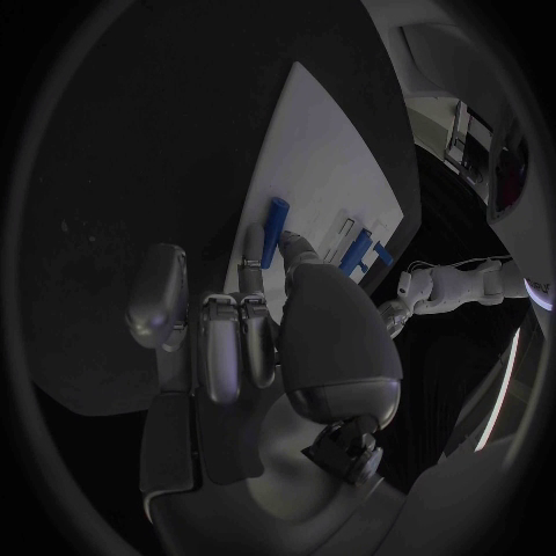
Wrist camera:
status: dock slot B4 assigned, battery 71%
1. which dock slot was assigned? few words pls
Slot B4
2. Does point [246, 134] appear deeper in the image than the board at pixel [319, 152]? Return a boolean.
False
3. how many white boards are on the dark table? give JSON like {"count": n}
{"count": 1}
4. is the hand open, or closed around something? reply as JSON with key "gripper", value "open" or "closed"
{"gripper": "closed"}
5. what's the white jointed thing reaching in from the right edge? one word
arm
